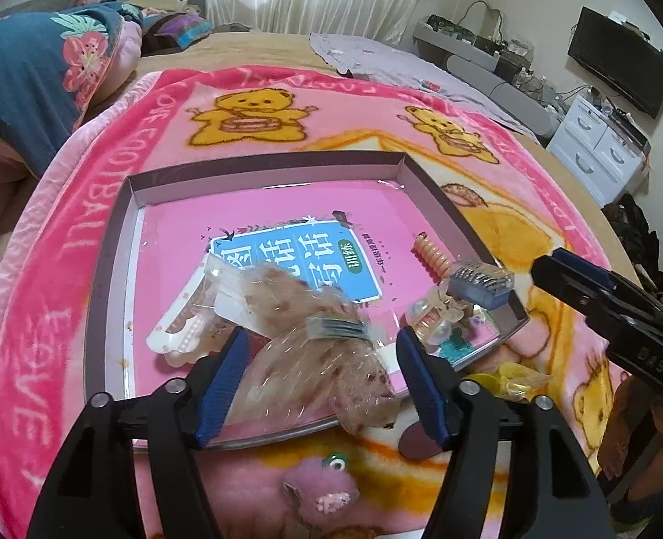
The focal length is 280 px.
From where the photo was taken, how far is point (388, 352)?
184 mm

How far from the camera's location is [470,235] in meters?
0.235

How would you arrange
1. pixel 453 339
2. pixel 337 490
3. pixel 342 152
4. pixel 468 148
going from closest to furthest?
pixel 337 490 < pixel 453 339 < pixel 342 152 < pixel 468 148

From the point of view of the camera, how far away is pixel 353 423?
0.122m

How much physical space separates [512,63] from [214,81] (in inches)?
89.84

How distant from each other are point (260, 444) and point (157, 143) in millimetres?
366

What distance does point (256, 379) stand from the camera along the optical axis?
0.128 meters

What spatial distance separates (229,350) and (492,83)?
2240 millimetres

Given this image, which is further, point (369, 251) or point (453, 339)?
point (369, 251)

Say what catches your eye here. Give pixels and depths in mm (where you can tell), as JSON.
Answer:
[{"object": "orange spiral hair tie", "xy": [430, 257]}, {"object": "shallow cardboard tray", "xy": [268, 170], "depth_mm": 257}, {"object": "sheer bow hair clip", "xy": [317, 352], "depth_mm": 134}, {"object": "white clip card", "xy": [182, 334], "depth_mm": 139}]

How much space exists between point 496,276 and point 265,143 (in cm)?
29.6

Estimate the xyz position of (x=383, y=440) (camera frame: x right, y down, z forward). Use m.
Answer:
(0.033, 0.108, 0.149)

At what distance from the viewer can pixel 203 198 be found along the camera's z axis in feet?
0.795

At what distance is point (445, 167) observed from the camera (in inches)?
14.69

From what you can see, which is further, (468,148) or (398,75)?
(398,75)

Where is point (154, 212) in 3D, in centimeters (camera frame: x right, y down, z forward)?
(-16.9, -5.4, 22.2)

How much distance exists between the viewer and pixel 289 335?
0.137 m

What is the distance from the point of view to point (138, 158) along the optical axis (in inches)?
10.43
